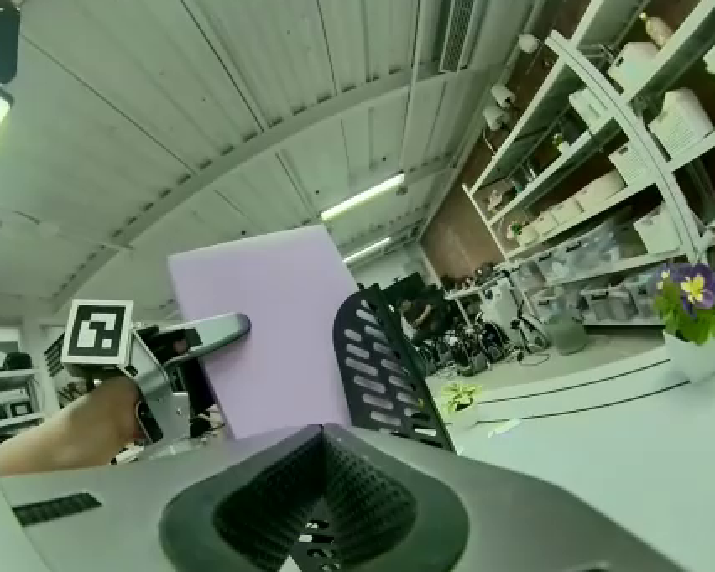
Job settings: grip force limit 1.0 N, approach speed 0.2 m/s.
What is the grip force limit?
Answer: The grip force limit is 1.0 N.
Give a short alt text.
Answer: A wide-angle gripper view of a flat lilac item beside a black slotted holder in a workshop with shelves.
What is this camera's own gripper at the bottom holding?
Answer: Nothing clearly visible
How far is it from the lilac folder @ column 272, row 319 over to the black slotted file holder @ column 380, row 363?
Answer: Straight line: 0.15m.
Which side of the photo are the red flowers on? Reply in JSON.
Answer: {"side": "right", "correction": "the flowers are purple and yellow, not red"}
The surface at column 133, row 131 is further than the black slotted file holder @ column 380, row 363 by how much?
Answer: The gap is 0.96m.
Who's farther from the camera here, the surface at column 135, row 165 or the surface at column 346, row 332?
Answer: The surface at column 135, row 165 is more distant.
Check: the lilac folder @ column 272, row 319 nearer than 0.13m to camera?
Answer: nope
